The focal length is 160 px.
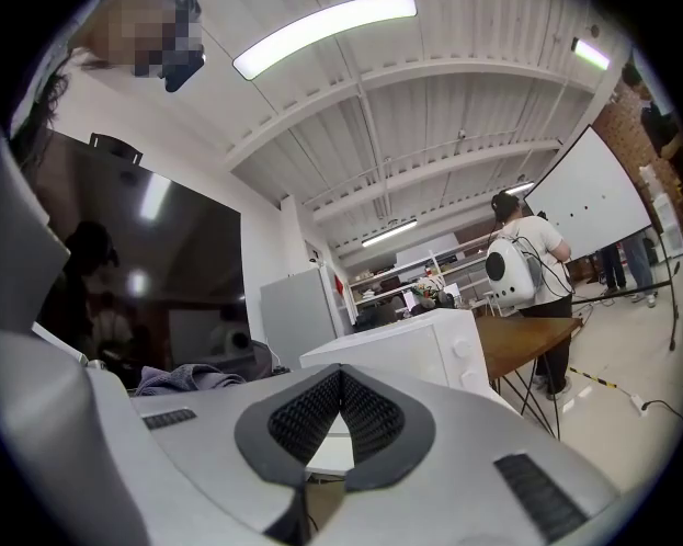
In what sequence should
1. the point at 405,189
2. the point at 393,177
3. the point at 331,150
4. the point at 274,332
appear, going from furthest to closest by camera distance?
1. the point at 405,189
2. the point at 393,177
3. the point at 331,150
4. the point at 274,332

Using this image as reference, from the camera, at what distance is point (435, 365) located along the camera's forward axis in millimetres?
307

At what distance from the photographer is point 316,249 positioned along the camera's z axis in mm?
2250

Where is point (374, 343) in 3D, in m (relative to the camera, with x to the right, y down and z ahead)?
(0.077, 0.164, 0.363)

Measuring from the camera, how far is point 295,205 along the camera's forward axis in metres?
2.09

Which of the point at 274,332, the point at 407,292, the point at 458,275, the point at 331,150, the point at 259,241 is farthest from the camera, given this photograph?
the point at 458,275

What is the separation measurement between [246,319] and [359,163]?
2.23 m

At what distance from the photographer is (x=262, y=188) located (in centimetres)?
190.7

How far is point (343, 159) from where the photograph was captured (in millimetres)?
1863

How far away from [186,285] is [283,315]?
0.73 metres

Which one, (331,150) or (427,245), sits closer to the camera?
(331,150)

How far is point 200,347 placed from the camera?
15.65 inches

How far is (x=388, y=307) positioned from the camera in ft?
10.44

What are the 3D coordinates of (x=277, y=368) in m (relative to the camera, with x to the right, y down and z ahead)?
(-0.279, 0.419, 0.636)

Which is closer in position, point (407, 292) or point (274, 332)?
point (274, 332)

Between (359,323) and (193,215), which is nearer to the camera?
(193,215)

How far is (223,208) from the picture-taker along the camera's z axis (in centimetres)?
64.1

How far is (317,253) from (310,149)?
4.221ft

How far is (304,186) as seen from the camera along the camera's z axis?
211.1 cm

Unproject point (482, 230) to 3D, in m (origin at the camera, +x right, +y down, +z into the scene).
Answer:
(4.098, -1.255, 3.891)

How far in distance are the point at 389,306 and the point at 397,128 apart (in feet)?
9.48

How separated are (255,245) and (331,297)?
3.040ft

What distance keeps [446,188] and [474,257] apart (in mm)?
2394
